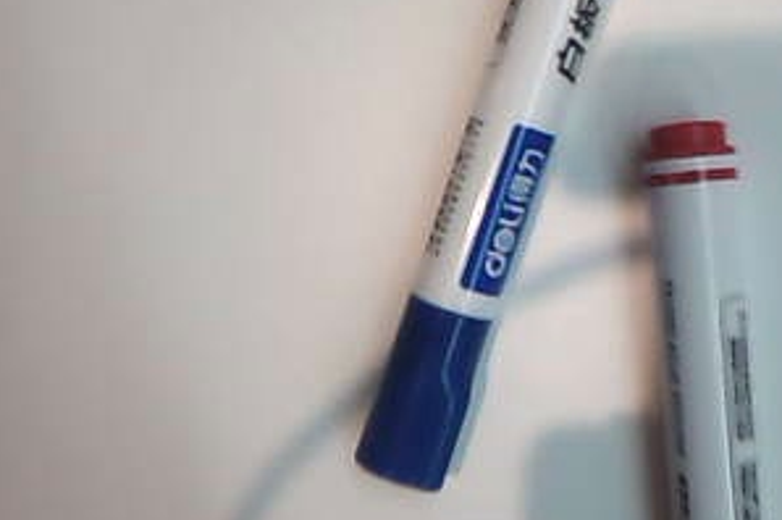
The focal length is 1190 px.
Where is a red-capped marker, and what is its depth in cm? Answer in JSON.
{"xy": [691, 172], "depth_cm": 18.9}
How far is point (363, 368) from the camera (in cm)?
21.4
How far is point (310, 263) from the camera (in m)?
0.213
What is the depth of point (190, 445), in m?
0.218
